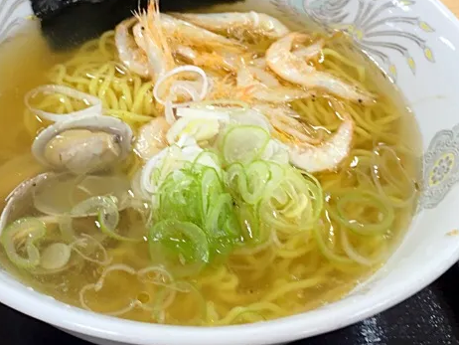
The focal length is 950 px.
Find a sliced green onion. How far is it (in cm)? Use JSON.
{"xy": [179, 246], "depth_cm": 29.7}
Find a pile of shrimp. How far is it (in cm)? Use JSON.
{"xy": [238, 76], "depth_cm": 36.6}
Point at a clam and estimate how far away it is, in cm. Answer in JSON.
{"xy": [64, 197], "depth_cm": 32.2}
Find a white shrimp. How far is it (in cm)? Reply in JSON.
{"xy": [238, 24], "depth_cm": 38.0}
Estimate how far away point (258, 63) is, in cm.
37.5
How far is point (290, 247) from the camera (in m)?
0.307
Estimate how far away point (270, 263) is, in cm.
30.5
